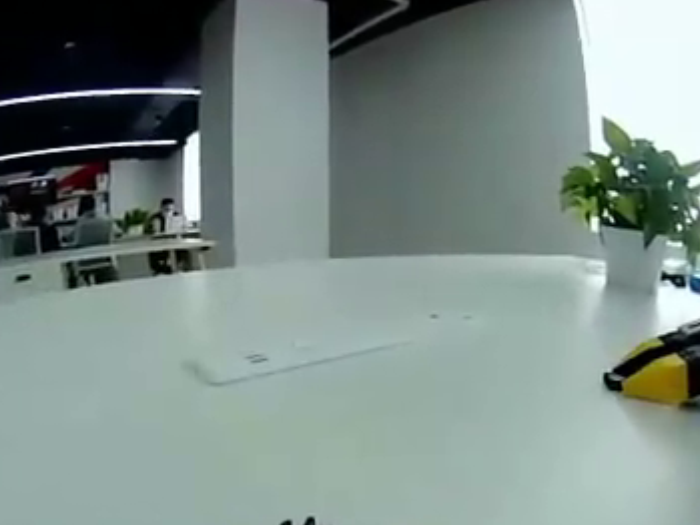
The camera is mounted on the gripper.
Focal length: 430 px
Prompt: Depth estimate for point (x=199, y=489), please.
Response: 143mm

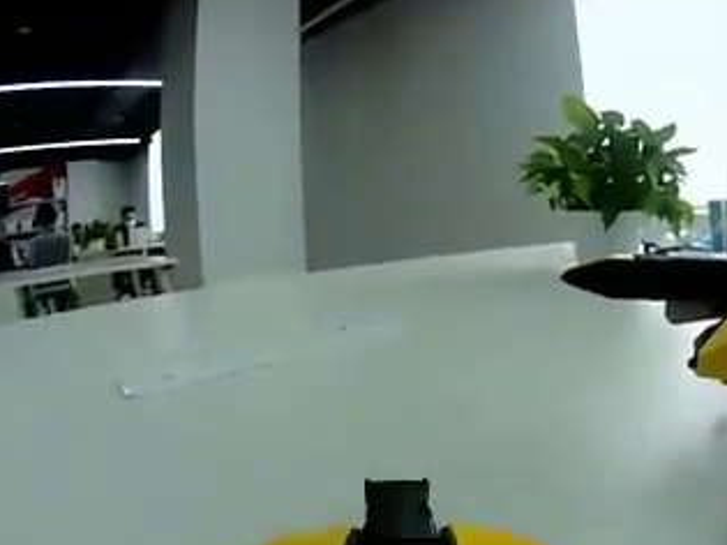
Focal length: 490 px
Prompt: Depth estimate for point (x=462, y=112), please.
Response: 2738mm

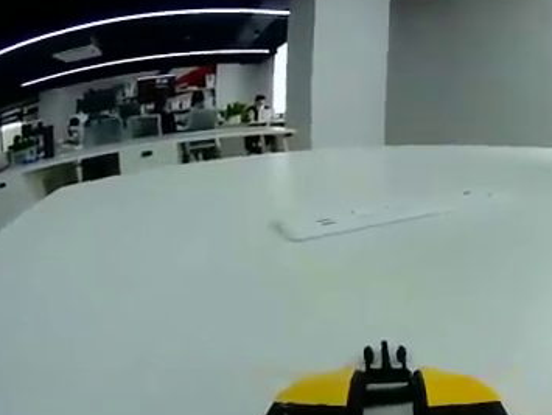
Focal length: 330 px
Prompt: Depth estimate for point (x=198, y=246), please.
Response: 283mm

